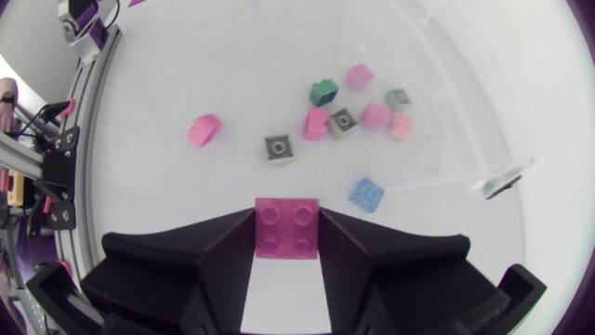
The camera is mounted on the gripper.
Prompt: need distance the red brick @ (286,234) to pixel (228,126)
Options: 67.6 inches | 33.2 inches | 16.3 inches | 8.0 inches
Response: 8.0 inches

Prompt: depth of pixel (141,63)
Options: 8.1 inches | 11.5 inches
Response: 11.5 inches

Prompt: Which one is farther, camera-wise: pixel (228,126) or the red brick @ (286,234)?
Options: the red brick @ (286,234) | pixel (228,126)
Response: pixel (228,126)

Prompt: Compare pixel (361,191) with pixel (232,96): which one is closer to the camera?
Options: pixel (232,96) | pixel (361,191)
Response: pixel (361,191)

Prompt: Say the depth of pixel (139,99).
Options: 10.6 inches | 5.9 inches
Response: 10.6 inches

